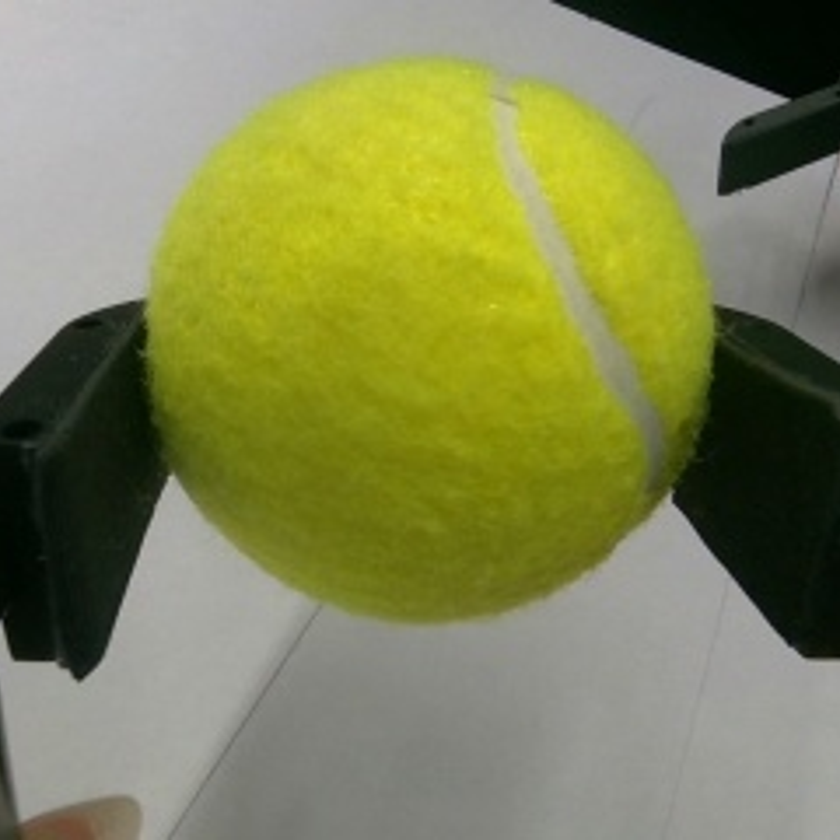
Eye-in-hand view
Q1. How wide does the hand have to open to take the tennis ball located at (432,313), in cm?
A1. 6.0cm

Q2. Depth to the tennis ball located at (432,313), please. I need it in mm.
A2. 69mm

